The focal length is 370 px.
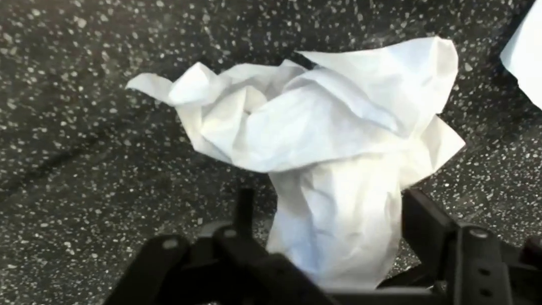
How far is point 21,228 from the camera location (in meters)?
0.200

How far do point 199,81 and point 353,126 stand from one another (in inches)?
2.48

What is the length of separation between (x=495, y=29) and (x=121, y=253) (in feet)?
0.759

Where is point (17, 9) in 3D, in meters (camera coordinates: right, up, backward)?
(-0.094, 0.053, -0.136)

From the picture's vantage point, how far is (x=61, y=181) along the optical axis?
0.185 metres

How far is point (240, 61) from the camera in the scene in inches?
6.27

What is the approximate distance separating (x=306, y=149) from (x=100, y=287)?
184 millimetres

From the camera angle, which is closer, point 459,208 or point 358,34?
point 358,34

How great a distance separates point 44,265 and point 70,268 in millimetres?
14

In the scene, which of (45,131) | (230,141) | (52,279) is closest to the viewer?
(230,141)

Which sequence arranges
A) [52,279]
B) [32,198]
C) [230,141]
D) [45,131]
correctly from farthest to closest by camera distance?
[52,279]
[32,198]
[45,131]
[230,141]

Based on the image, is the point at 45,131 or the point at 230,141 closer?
the point at 230,141

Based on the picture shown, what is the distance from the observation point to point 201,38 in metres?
0.152

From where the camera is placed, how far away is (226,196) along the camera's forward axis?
20.6cm

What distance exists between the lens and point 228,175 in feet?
0.646

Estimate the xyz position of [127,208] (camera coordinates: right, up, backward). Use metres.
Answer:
(-0.079, -0.031, -0.202)

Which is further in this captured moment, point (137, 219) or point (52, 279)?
point (52, 279)

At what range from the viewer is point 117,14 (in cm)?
14.2

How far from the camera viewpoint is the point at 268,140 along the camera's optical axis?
0.143 metres

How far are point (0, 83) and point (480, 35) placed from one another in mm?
208

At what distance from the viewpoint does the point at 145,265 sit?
9.7cm

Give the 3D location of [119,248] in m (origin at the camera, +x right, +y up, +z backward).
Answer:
(-0.092, -0.058, -0.220)

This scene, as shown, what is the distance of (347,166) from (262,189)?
0.254 ft
